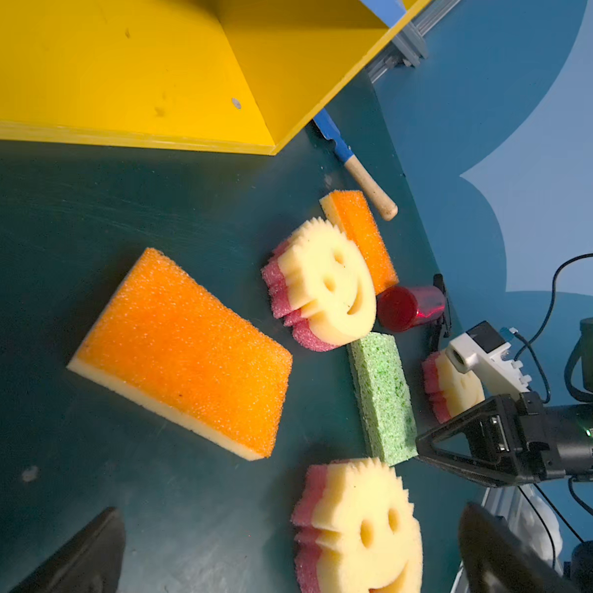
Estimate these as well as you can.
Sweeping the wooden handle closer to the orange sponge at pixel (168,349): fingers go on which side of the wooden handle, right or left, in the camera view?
right

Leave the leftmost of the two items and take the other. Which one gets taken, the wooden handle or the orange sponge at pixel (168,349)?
the wooden handle

